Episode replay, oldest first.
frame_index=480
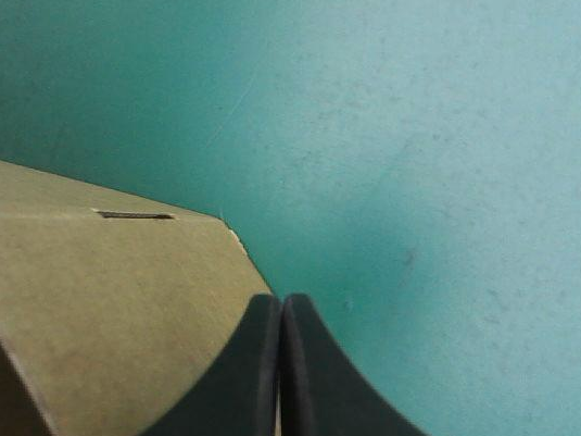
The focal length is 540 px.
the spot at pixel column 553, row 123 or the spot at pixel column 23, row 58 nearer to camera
the spot at pixel column 553, row 123
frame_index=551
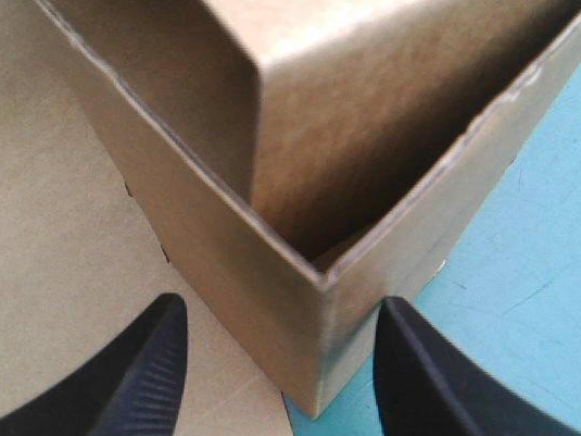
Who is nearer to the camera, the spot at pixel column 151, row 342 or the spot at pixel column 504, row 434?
the spot at pixel column 504, row 434
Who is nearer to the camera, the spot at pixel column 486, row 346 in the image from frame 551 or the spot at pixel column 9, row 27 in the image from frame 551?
the spot at pixel column 486, row 346 in the image from frame 551
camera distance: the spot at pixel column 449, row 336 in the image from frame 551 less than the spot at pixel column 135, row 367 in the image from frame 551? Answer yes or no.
no
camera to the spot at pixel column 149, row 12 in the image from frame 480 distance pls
277 mm
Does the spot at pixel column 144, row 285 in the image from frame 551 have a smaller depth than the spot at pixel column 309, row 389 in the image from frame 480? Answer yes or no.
no
